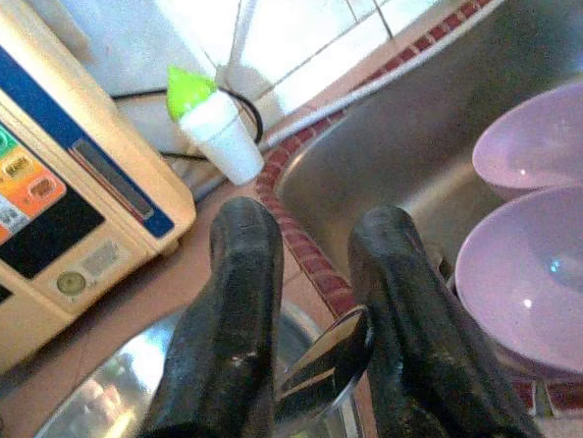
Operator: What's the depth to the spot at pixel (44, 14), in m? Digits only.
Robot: 0.362
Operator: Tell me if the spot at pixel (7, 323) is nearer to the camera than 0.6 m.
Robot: Yes.
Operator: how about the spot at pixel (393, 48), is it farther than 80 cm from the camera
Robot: No.
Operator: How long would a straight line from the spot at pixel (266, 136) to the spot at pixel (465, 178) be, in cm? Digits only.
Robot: 22.1
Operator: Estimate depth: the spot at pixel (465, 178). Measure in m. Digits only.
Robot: 0.422
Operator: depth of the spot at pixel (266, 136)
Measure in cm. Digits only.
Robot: 44.5
